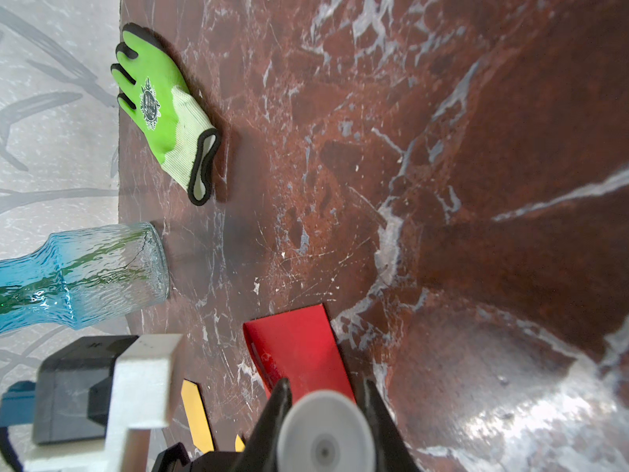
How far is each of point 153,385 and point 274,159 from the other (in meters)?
0.13

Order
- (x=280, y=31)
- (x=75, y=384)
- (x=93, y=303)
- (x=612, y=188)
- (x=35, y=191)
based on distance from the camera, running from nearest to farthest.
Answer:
(x=612, y=188) → (x=75, y=384) → (x=280, y=31) → (x=93, y=303) → (x=35, y=191)

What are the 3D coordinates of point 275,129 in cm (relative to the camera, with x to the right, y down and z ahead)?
(-2.5, -6.5, 17.5)

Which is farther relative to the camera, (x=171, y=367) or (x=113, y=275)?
(x=113, y=275)

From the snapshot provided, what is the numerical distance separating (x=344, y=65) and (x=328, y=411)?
0.447ft

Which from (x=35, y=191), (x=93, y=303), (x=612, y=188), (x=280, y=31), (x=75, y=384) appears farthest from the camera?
(x=35, y=191)

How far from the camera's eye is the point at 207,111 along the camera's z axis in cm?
23.5

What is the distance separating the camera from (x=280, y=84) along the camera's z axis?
0.541 ft

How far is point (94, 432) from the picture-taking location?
0.10m

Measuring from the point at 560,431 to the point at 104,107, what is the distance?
0.64 metres

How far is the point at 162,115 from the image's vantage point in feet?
0.91

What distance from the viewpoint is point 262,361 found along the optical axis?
0.744 feet

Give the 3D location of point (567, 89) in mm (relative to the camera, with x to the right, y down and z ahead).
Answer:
(76, -41, 77)

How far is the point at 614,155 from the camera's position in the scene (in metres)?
0.07

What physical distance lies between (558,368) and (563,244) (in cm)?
4.1

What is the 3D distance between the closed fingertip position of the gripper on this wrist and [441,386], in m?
0.06

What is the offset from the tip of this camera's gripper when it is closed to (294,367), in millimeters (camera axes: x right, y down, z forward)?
(-19, 42, 106)

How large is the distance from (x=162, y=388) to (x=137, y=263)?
0.33 metres

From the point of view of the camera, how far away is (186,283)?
0.35 metres

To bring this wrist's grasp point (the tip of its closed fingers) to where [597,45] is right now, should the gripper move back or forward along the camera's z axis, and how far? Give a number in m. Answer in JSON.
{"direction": "back", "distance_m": 0.023}

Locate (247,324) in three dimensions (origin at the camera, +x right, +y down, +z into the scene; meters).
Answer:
(-0.060, 0.074, 0.240)

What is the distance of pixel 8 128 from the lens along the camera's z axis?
42.2 centimetres

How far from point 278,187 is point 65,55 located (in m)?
0.44

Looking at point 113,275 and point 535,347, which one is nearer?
point 535,347

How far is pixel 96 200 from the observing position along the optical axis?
58.8cm

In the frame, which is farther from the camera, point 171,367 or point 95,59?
point 95,59

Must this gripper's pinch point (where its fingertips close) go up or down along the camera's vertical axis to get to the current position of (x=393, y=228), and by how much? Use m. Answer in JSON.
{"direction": "up", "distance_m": 0.055}
